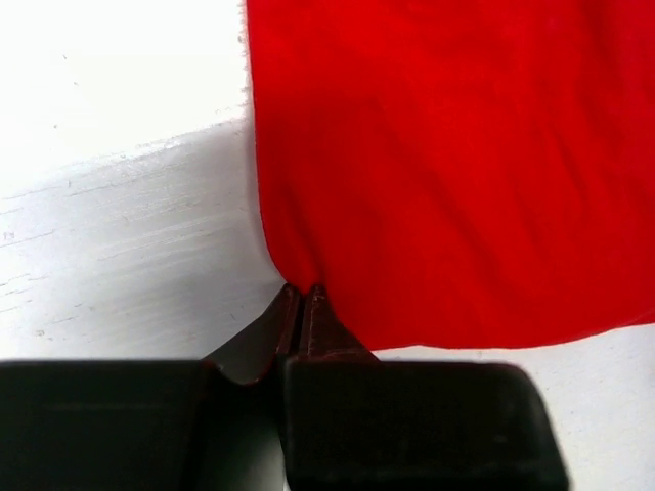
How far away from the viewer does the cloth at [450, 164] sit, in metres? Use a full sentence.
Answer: From where the picture was taken, the cloth at [450, 164] is about 0.145 metres away.
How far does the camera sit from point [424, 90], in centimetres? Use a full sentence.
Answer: The camera sees point [424, 90] at a depth of 13.7 centimetres.
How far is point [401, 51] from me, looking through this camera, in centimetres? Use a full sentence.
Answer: The distance between the lens and point [401, 51] is 13.2 centimetres.
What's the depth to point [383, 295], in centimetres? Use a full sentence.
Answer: In camera coordinates, point [383, 295] has a depth of 15.4 centimetres.
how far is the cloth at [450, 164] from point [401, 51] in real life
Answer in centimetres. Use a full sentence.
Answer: The actual distance between point [401, 51] and the cloth at [450, 164] is close to 4.2 centimetres.
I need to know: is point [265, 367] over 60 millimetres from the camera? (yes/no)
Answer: Yes.
